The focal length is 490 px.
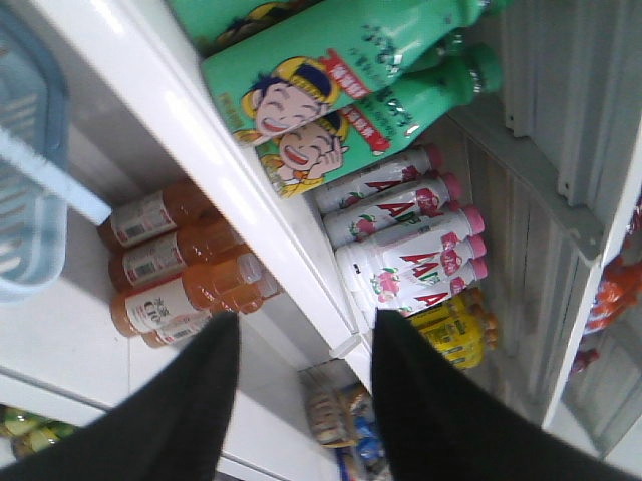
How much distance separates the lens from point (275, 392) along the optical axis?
116.0cm

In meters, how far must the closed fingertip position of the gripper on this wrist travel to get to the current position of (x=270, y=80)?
0.22

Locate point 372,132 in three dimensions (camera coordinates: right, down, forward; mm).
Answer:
(49, -68, 381)

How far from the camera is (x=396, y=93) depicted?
1.249 feet

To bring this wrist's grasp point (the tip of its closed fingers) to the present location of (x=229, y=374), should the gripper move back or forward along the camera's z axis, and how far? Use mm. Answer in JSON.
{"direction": "back", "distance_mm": 22}

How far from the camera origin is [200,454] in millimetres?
76

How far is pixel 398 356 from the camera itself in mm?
95

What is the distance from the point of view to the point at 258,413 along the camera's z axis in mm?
1003

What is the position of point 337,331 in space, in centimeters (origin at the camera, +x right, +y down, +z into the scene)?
(3.1, 12.1, 54.4)

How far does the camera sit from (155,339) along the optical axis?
70.9 centimetres

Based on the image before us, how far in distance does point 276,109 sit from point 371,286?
0.40 meters

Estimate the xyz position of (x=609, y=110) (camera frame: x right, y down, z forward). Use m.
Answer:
(0.226, -0.083, 0.374)

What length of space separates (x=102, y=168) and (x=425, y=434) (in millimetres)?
740

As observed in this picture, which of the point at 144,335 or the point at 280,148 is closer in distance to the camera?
the point at 280,148

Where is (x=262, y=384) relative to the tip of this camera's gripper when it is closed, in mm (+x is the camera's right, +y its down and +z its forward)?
(-104, 333, 981)

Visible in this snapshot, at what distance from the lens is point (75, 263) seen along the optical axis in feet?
2.11

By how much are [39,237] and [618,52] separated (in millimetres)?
419

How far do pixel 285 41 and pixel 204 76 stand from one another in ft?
0.18

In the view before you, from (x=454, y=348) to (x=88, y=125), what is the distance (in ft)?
2.34

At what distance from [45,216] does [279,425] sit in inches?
34.11

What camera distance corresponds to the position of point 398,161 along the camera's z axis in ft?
2.24

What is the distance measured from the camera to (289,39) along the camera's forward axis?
29.9 centimetres

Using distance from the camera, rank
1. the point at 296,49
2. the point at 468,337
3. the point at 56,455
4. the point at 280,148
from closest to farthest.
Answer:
the point at 56,455
the point at 296,49
the point at 280,148
the point at 468,337

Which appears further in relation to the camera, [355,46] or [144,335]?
[144,335]

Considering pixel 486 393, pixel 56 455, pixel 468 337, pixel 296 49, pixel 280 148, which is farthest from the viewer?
pixel 468 337

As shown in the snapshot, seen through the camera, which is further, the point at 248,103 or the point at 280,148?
the point at 280,148

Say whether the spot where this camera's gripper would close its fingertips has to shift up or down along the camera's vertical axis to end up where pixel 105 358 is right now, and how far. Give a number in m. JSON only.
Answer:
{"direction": "down", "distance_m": 0.142}
